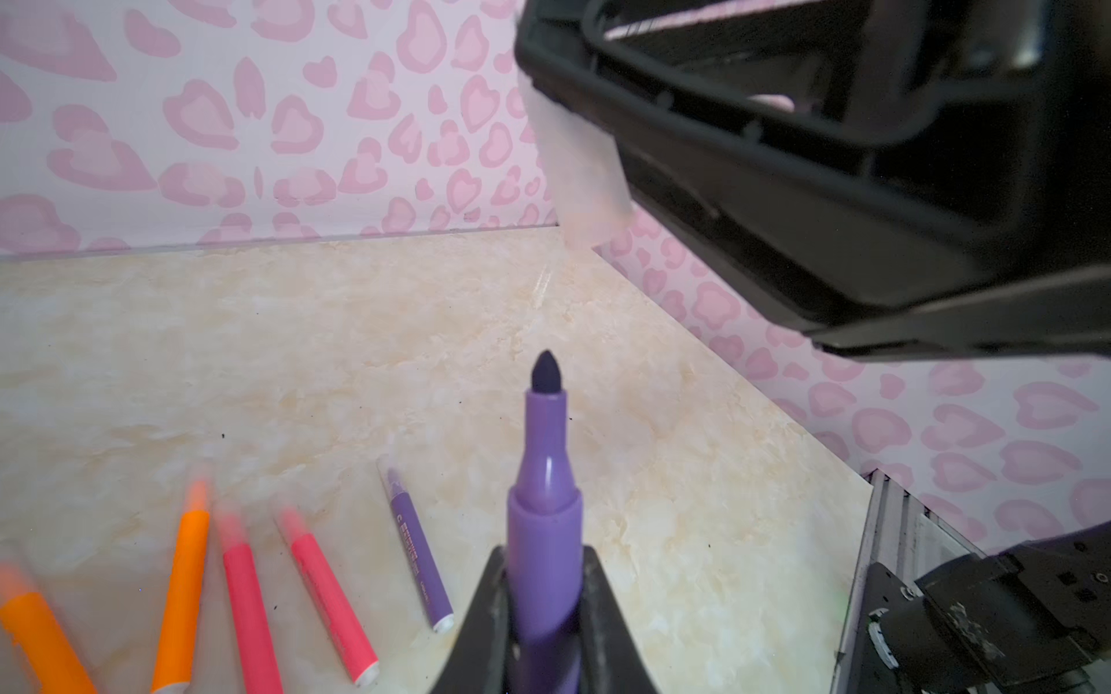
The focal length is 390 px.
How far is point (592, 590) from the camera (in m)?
0.071
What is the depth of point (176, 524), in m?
0.262
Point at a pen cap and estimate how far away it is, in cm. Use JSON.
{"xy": [387, 471], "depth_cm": 33.3}
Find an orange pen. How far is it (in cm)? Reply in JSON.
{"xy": [187, 574], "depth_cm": 23.7}
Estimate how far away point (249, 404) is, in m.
0.339
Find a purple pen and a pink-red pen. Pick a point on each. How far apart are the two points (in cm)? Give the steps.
Purple pen: pixel (545, 499), depth ≈ 7.0 cm
Pink-red pen: pixel (245, 594), depth ≈ 24.1 cm
Offset in the image plane ≈ 21.8 cm
Depth offset = 24.1 - 7.0 = 17.1 cm
Distance = sqrt(offset in the image plane^2 + depth offset^2) = sqrt(21.8^2 + 17.1^2) = 27.7 cm
